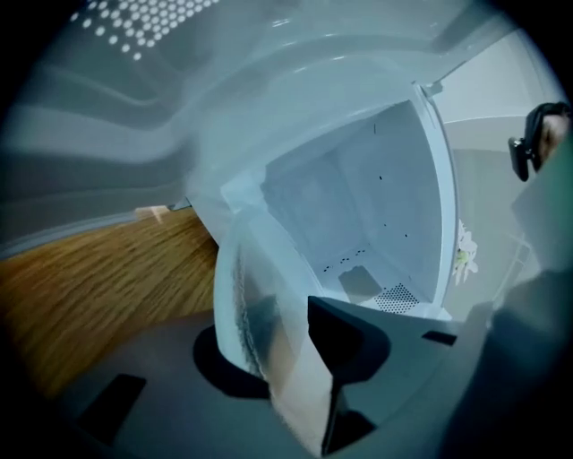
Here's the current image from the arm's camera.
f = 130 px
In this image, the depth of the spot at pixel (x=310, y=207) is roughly 34 cm.
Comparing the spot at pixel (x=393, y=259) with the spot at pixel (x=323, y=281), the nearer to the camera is the spot at pixel (x=393, y=259).
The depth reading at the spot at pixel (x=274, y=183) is 31 cm.
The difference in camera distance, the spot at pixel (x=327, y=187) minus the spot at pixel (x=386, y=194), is 12 cm.
